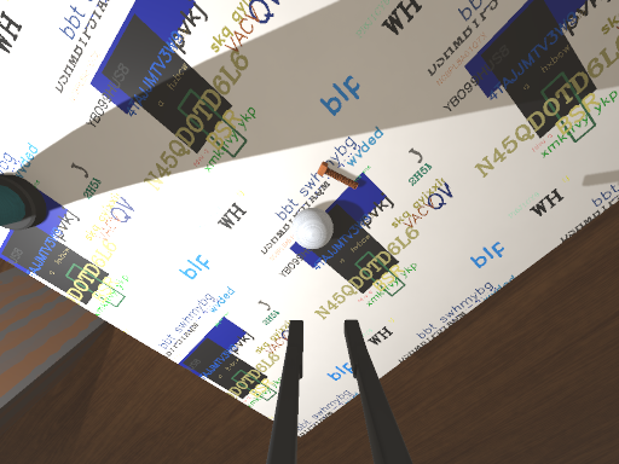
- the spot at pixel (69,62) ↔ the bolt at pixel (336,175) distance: 0.413 meters.
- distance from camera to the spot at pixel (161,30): 0.323 meters.
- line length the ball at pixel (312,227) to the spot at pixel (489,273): 0.360 meters.
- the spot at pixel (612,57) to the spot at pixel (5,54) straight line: 0.857 meters.
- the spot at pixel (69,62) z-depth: 0.333 meters.
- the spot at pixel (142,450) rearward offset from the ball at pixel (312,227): 1.325 meters.
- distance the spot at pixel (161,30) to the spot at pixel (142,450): 2.470 meters.
